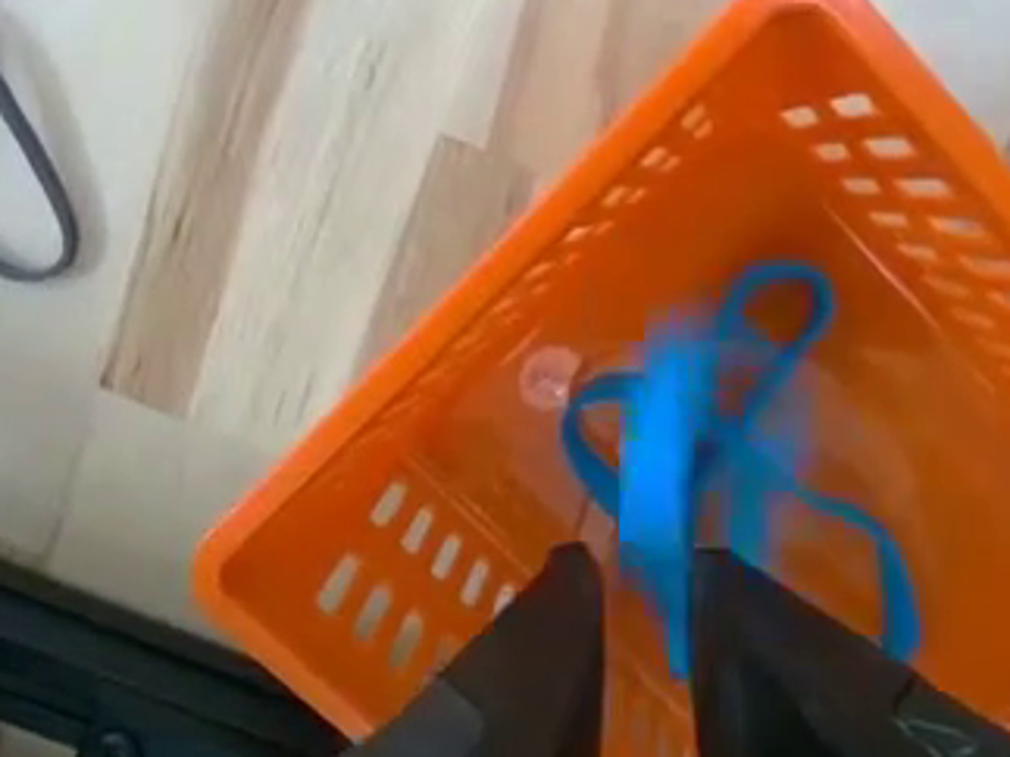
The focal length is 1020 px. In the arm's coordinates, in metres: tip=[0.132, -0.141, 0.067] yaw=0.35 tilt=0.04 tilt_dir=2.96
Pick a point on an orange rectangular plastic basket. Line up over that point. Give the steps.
Orange rectangular plastic basket: at (479, 304)
Where the gripper would land: (624, 379)
Error right in the image ≈ -0.020 m
Error up in the image ≈ 0.027 m
Image right, in the arm's axes = (cos(yaw), sin(yaw)) = (cos(0.35), sin(0.35)) = (0.939, 0.343)
Image up, in the arm's axes = (-sin(yaw), cos(yaw)) = (-0.343, 0.939)
Move = error right × image right + error up × image up = -0.020 × (0.939, 0.343) + 0.027 × (-0.343, 0.939) = (-0.028, 0.018) m
Goal = tip + move = (0.132, -0.141) + (-0.028, 0.018) = (0.104, -0.123) m
Distance to move = √((-0.028)² + 0.018²) = 0.033 m
Already lined up (within 0.02 m)? 0.033 ≥ 0.02, so no
